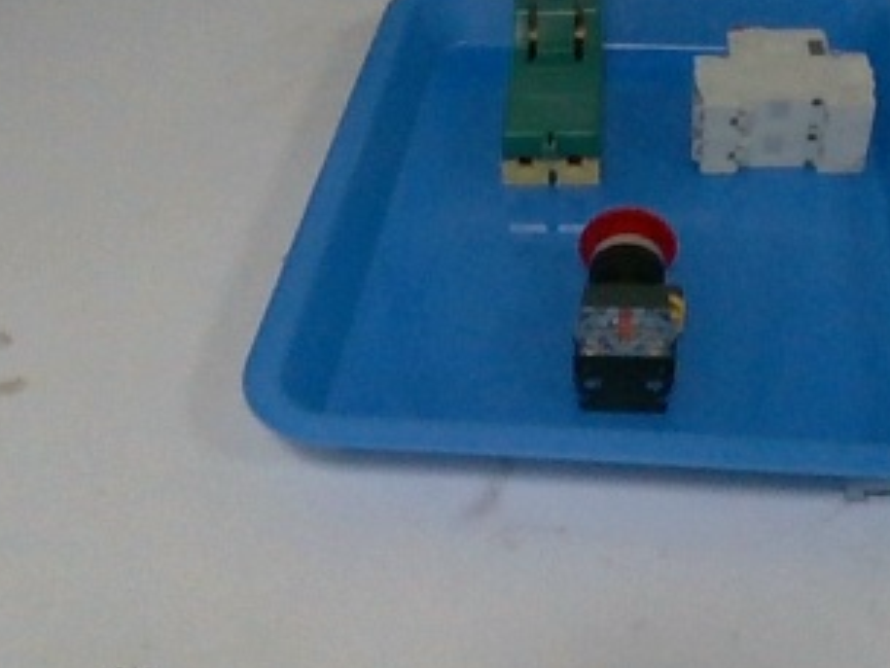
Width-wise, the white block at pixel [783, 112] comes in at 0.077 metres.
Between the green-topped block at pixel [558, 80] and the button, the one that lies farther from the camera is the green-topped block.
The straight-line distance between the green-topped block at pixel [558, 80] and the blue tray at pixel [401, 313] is 0.142 metres.
